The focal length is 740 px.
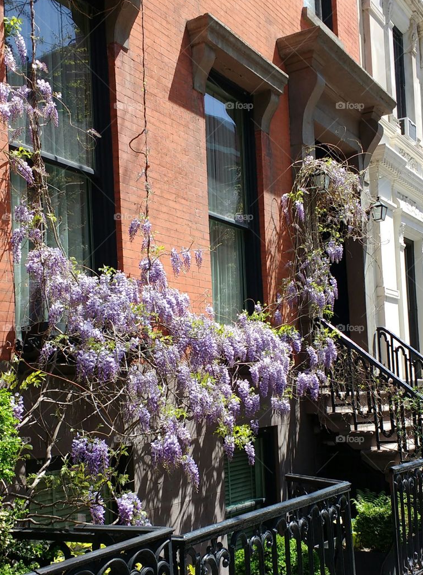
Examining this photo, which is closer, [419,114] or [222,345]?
[222,345]

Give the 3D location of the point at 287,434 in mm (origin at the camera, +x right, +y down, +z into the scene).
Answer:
(974, 1870, 9458)

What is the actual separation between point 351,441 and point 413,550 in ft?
8.27

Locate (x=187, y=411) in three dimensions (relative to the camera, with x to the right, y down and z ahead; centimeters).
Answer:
(-23, 118, 703)

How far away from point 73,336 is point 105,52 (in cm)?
307

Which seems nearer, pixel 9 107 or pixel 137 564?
pixel 137 564

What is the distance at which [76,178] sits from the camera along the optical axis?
22.6ft

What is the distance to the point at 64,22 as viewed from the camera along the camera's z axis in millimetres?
6995

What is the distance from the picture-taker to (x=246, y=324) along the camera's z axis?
8.05 m

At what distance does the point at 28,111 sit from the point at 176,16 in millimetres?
3039

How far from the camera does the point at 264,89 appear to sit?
9.78m

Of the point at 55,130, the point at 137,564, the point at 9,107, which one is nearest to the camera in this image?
the point at 137,564

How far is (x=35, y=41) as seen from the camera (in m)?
6.23

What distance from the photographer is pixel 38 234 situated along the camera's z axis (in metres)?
5.78

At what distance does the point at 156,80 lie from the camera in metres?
7.79

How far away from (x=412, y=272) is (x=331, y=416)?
7187mm

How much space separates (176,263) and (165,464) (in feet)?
6.65

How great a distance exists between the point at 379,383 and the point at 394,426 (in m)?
0.85

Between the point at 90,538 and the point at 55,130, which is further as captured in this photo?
the point at 55,130

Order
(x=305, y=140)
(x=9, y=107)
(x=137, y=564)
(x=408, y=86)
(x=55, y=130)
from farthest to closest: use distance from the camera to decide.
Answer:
(x=408, y=86), (x=305, y=140), (x=55, y=130), (x=9, y=107), (x=137, y=564)

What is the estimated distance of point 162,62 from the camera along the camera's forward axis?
312 inches

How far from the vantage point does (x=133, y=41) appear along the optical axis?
7533 mm

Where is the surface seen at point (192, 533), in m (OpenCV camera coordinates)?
(-0.10, 1.28, 3.85)
